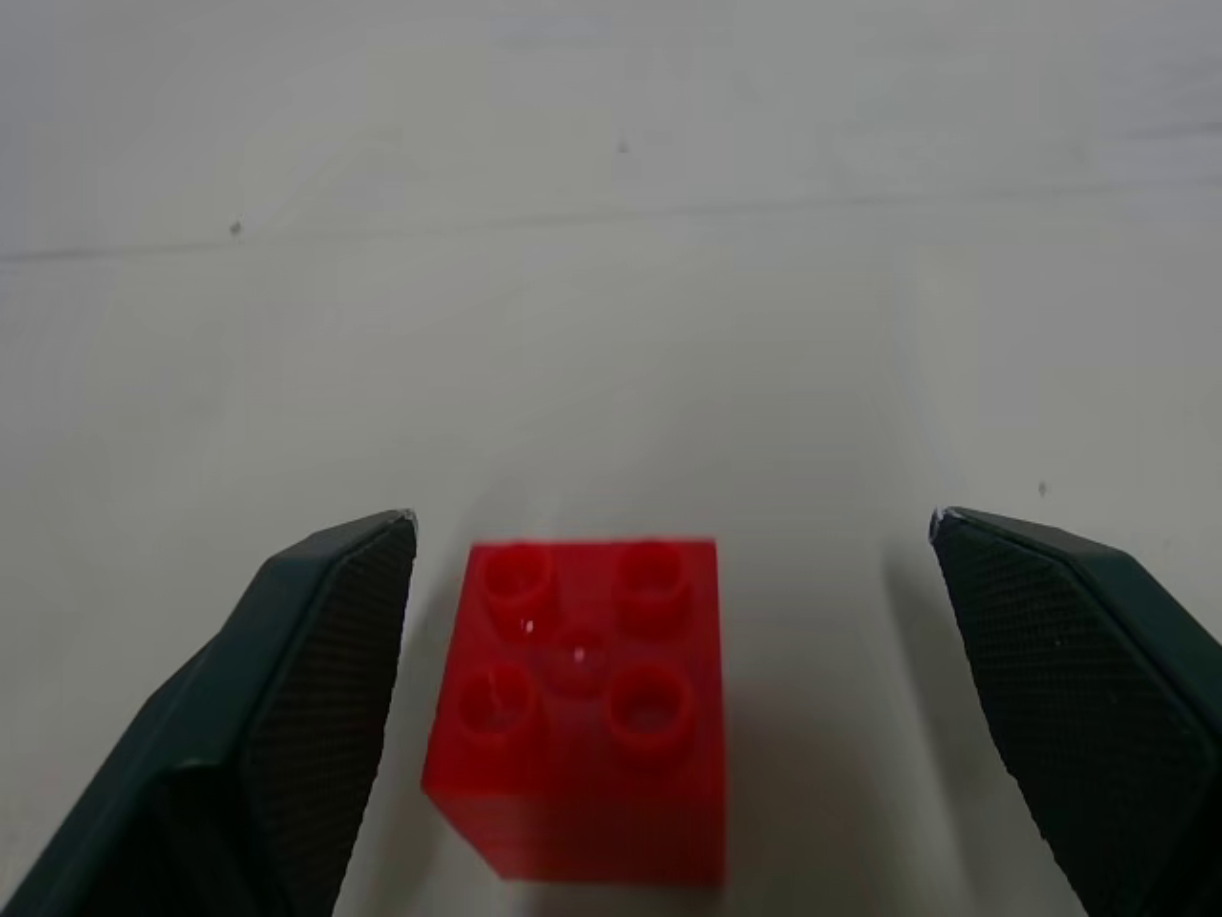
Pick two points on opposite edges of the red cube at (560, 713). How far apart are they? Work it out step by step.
Real span ≈ 2.9 cm
Edge pixels: (436, 713), (722, 713)
Span in the image = 722 − 436 = 286 px
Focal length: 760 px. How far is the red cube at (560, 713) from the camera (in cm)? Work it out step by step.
Distance from the camera = focal length × real span ÷ span in the image = 760 × 2.9 ÷ 286 = 7.7 cm
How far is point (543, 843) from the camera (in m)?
0.083
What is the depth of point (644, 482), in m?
0.133
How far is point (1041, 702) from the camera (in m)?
0.075
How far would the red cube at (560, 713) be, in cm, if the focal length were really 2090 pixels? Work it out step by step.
Distance from the camera = focal length × real span ÷ span in the image = 2090 × 2.9 ÷ 286 = 21.2 cm
